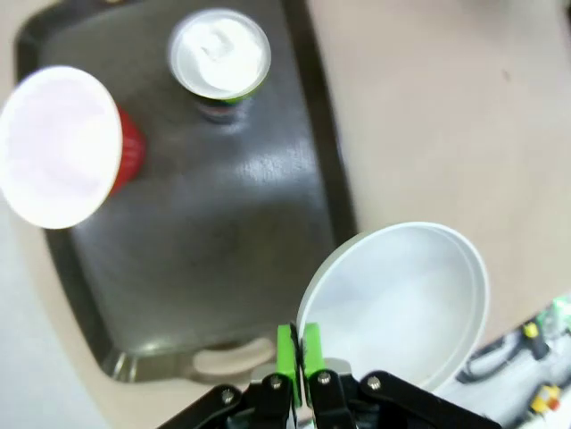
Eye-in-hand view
### What depth would a depth sensor at the camera report for pixel (x=467, y=80)?
a. 119.2 centimetres
b. 29.9 centimetres
c. 238.0 centimetres
d. 59.7 centimetres
b

### Which is further off, the bowl seen at (x=401, y=303) or pixel (x=218, y=130)?
a. pixel (x=218, y=130)
b. the bowl seen at (x=401, y=303)
a

### Please report the distance between the lens and pixel (x=428, y=382).
a. 75.0 centimetres
b. 18.0 centimetres
c. 46.6 centimetres
d. 29.0 centimetres
b

### What is the distance between the camera and pixel (x=169, y=121)?
a. 107.9 centimetres
b. 13.7 centimetres
c. 27.2 centimetres
d. 54.2 centimetres
c

